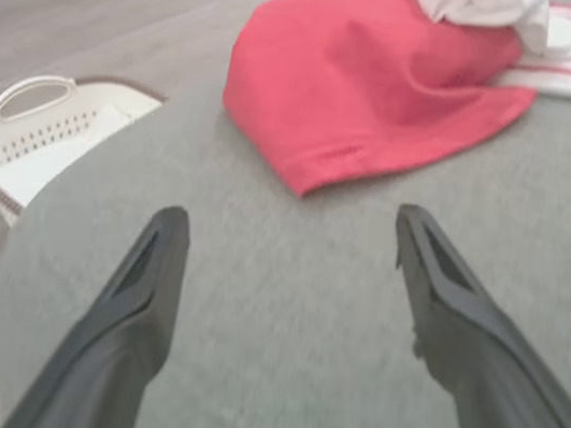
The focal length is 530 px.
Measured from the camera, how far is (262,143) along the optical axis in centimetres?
23.7

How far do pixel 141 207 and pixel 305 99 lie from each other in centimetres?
8.8

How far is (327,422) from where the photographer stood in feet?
0.537

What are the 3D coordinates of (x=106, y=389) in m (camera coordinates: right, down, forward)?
(-0.024, 0.023, 0.071)

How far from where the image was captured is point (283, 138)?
0.760 ft

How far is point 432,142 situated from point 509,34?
74mm

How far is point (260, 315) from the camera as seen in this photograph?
189 millimetres

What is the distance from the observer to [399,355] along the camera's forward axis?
17.5 centimetres

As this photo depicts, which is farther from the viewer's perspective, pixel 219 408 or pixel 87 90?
pixel 87 90

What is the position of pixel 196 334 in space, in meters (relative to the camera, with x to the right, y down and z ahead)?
(-0.031, 0.042, 0.187)

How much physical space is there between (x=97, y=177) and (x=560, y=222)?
8.12 inches

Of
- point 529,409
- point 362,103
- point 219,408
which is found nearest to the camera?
point 529,409

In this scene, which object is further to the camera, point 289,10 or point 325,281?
point 289,10

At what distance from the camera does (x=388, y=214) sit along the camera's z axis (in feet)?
0.704

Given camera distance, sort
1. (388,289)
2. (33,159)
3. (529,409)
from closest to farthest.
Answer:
(529,409)
(388,289)
(33,159)

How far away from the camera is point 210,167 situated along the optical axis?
24.5 cm

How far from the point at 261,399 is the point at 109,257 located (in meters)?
0.090

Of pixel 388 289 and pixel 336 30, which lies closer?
pixel 388 289

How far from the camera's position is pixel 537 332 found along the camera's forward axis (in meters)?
0.176

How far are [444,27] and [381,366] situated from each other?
0.533 ft

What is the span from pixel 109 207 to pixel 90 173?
31 millimetres

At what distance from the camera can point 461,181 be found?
0.739 ft

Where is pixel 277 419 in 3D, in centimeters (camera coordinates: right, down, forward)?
(-0.2, 6.3, 16.5)
